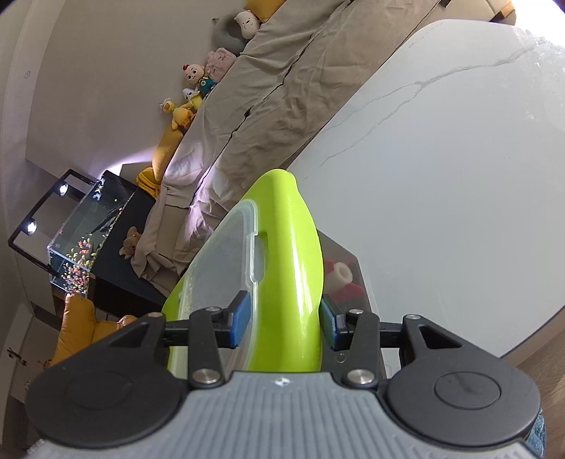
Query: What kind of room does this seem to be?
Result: A living room
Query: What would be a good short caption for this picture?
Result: Gripper holding a bright green object
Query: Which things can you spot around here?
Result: There are black gripper fingers, a lime green object with a pale panel, a white tabletop, a sofa with a beige cover, stuffed toys and a lit fish tank.
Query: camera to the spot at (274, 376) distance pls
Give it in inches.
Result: 2.3
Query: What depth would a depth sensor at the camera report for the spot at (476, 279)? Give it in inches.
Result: 7.0
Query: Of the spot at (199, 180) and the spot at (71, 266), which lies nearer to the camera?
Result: spot at (71, 266)
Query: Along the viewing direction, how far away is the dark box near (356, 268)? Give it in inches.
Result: 11.9
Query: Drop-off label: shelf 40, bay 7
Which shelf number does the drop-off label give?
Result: Shelf 40
